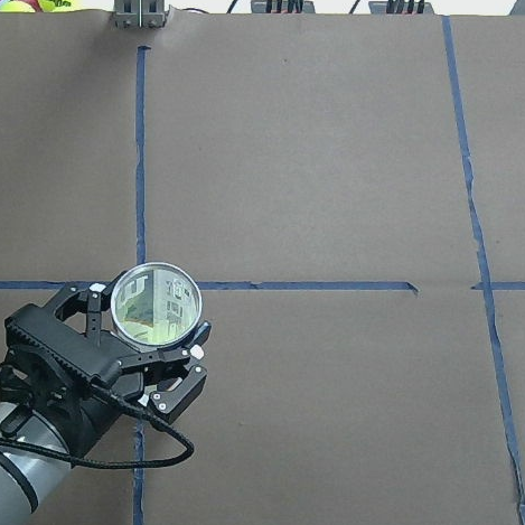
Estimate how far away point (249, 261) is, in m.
0.906
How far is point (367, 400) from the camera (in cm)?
85.2
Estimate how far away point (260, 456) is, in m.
0.828
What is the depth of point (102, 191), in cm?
93.9
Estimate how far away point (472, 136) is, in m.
0.975
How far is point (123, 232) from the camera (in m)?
0.925
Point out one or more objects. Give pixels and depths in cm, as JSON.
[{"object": "aluminium frame post", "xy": [139, 1], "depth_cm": 99.2}]
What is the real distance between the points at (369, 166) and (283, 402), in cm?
32.9
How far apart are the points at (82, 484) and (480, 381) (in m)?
0.448
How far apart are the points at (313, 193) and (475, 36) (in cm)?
33.2
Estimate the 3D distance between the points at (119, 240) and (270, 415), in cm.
27.3
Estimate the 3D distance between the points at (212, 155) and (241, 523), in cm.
45.8
